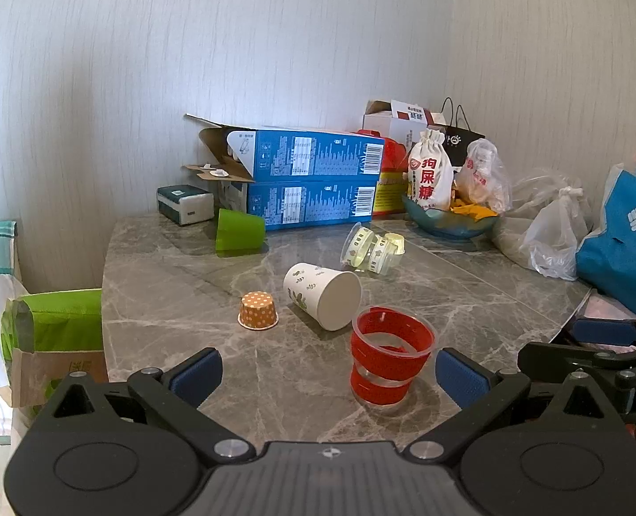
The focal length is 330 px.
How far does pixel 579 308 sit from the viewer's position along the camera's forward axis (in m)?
0.464

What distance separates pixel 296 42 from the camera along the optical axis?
0.763 meters

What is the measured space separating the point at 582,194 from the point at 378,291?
61.1 centimetres

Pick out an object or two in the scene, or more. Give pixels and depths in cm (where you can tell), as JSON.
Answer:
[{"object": "green cup", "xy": [240, 230], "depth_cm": 54.0}, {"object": "green box", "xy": [54, 320], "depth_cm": 35.6}, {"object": "white paper cup", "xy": [324, 293], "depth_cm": 35.1}, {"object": "snack bowl", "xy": [450, 220], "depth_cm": 66.2}, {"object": "red-banded clear plastic cup", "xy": [390, 355]}, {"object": "marble table", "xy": [173, 280], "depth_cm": 45.5}]

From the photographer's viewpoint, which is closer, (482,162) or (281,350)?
(281,350)

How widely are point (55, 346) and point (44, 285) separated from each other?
43.5 cm

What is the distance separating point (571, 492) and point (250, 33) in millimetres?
928

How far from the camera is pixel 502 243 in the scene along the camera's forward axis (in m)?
0.666

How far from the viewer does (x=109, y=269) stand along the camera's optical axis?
0.467 meters

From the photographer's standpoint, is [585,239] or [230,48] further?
[230,48]

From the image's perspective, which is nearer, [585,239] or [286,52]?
[585,239]

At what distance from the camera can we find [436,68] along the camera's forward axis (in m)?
1.033

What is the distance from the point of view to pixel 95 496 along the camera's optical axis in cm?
3.6

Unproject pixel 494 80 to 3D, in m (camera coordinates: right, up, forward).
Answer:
(0.602, 0.626, 0.905)

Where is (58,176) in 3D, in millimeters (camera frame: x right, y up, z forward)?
(-603, 200, 579)

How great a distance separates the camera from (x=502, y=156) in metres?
0.963

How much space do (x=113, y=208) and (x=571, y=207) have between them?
111.0 cm

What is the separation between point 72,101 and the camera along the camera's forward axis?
534 millimetres
